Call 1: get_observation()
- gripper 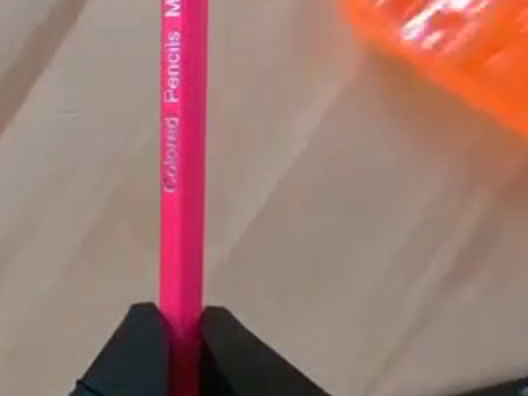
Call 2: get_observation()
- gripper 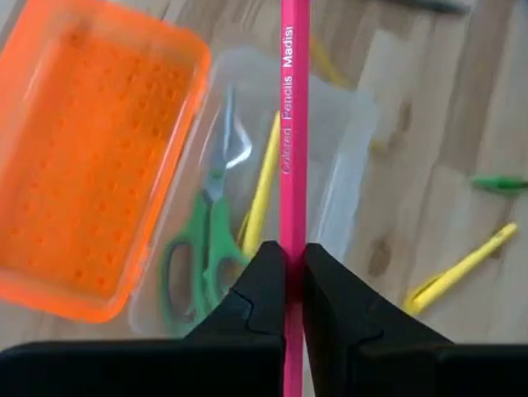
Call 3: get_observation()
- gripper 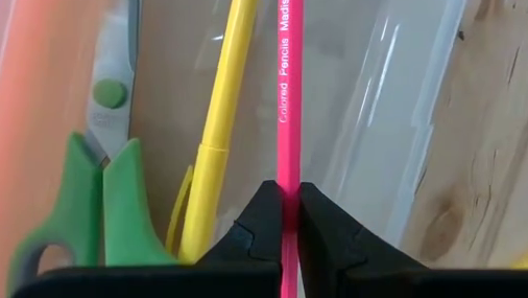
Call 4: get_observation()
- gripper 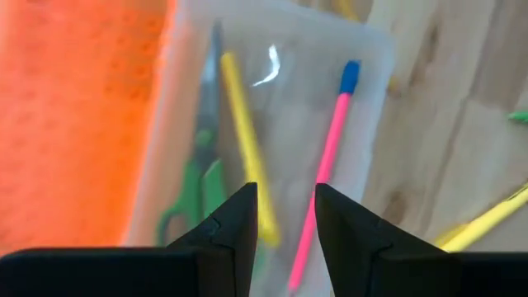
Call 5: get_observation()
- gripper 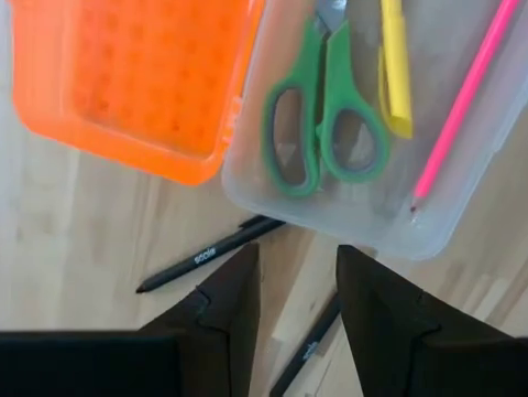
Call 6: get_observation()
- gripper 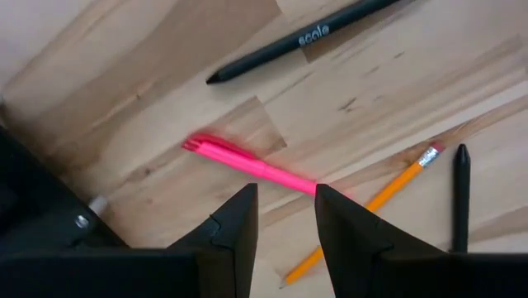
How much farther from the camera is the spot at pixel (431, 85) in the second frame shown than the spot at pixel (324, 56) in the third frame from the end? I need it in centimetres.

17.6 cm.

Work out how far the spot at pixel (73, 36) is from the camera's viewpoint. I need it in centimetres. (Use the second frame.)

30.4 cm.

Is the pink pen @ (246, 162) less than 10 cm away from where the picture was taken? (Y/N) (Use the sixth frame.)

N.

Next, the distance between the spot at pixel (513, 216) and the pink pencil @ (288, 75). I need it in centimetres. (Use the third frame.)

14.7 cm.

